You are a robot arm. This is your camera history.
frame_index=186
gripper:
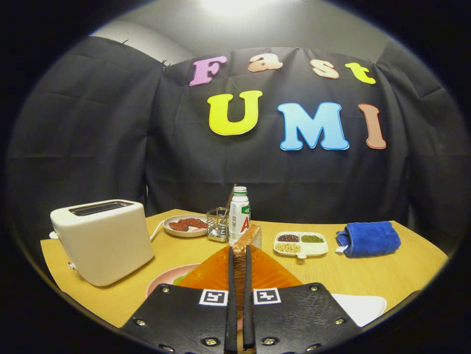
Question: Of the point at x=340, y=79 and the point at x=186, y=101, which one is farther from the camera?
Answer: point at x=186, y=101

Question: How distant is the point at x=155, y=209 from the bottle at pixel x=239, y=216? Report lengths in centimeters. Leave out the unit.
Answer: 74.5

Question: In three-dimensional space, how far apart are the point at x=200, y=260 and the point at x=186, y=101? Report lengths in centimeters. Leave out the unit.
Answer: 95.5

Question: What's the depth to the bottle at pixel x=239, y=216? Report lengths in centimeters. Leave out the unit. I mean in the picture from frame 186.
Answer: 40.4

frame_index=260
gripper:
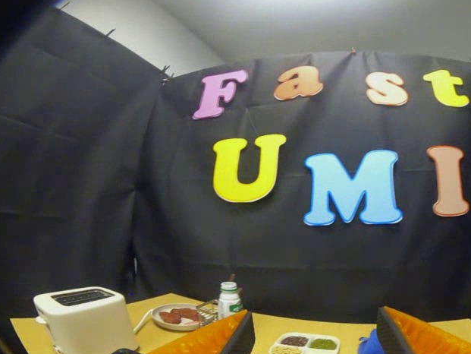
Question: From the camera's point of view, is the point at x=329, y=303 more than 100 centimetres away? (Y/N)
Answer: N.

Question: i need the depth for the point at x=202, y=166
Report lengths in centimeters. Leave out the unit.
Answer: 104.6

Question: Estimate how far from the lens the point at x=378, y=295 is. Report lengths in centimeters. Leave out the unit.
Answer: 58.3

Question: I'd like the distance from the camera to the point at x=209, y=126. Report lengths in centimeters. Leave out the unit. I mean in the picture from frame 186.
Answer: 80.4

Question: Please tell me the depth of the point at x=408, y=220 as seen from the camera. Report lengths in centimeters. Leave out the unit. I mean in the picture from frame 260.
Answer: 61.0

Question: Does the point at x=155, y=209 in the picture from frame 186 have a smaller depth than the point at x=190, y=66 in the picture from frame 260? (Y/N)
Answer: Y.

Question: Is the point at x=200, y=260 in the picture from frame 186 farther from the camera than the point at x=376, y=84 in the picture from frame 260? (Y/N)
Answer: N.

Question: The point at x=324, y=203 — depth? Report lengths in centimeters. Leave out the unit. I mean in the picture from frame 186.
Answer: 63.0

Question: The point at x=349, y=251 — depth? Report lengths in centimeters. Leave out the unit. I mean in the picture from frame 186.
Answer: 28.4

